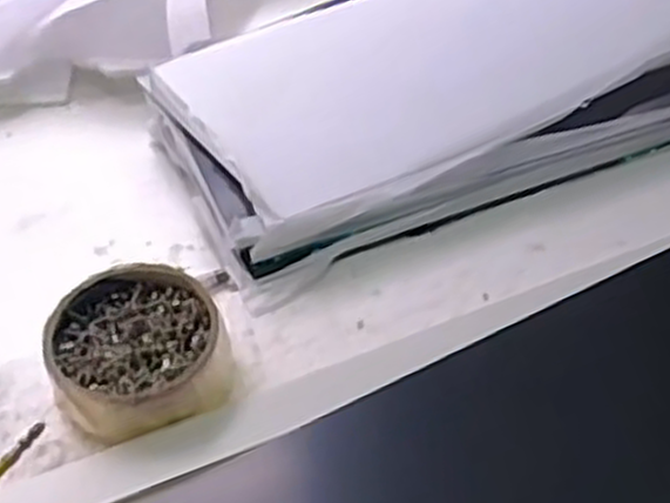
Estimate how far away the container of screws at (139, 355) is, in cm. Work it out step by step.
Endpoints: (49, 379), (222, 316)
True span ≈ 9.0 cm
Span in pixels = √((222 − 49)² + (379 − 316)²) = 184 px
Focal length ≈ 920 px
Distance from the camera = focal length × true span ÷ span in pixels = 920 × 9.0 ÷ 184 = 45.0 cm
